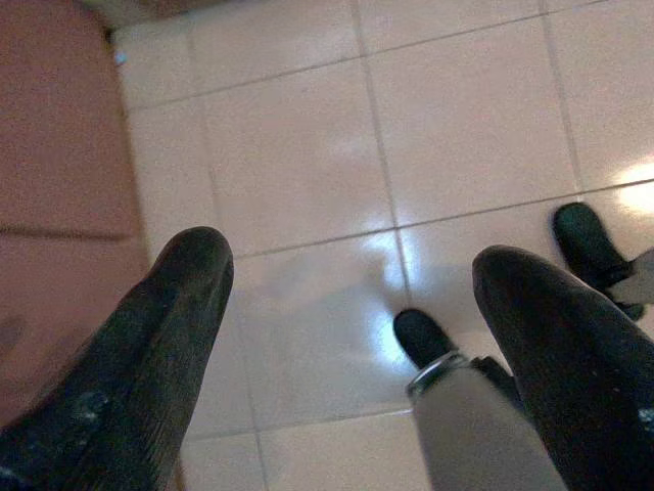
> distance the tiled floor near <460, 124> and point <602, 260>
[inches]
Roughly 11.3 in.
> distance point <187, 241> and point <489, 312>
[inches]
Roughly 2.8 in.
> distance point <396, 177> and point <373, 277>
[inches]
Roughly 6.4 in.
